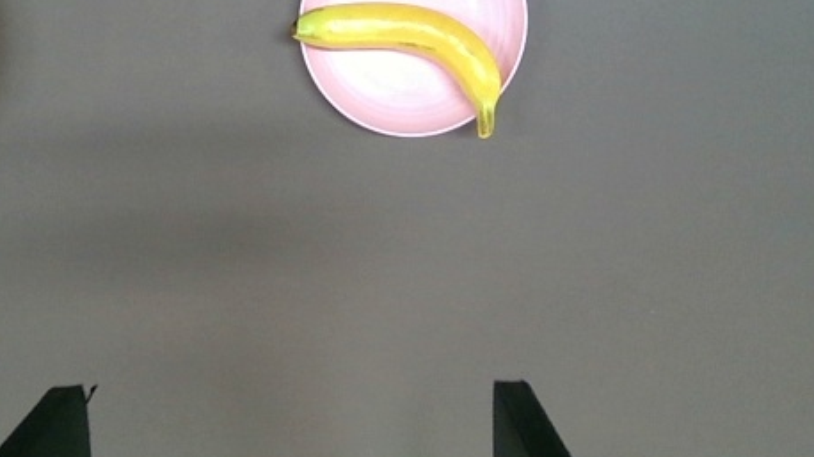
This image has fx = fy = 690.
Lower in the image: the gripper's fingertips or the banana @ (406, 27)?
The gripper's fingertips.

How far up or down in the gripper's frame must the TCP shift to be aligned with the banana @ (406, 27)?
4.3 inches up.

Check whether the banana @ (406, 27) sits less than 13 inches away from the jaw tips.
No.

